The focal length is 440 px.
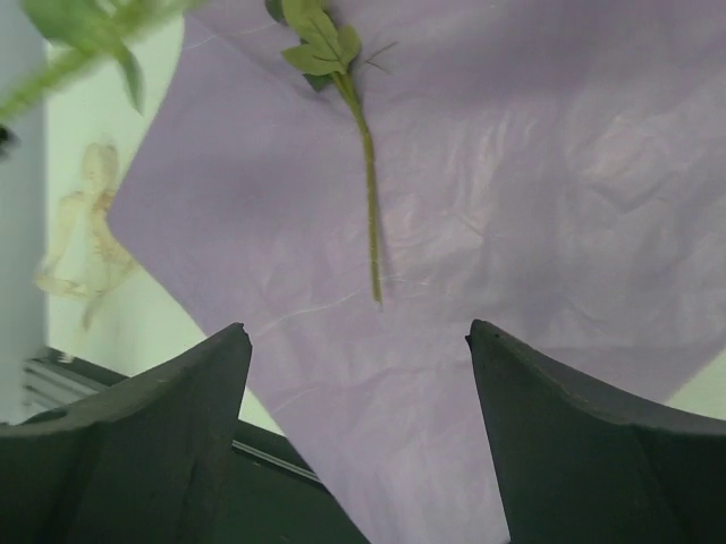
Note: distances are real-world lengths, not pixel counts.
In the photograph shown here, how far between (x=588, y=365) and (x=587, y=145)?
0.456ft

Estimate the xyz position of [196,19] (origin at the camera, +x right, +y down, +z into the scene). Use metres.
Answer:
(-0.179, -0.276, 0.468)

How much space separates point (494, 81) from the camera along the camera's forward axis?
305mm

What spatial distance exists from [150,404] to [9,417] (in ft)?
2.96

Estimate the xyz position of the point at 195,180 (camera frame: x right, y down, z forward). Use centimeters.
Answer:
(-18.2, -10.5, 47.6)

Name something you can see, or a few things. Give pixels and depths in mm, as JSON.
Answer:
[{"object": "cream ribbon", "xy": [85, 227], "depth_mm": 600}]

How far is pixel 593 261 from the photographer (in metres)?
0.28

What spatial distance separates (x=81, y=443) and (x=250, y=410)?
42.1 centimetres

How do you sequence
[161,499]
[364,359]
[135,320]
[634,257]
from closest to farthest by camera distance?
1. [161,499]
2. [634,257]
3. [364,359]
4. [135,320]

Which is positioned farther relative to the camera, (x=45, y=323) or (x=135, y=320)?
(x=45, y=323)

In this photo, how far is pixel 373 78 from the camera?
0.35 meters

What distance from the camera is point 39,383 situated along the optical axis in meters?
0.72

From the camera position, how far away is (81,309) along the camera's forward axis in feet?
2.06

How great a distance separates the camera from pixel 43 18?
5.69 inches

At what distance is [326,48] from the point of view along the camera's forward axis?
1.153ft

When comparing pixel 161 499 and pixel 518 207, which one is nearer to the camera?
pixel 161 499

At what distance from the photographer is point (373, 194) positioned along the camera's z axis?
360mm

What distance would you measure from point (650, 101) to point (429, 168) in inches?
5.63
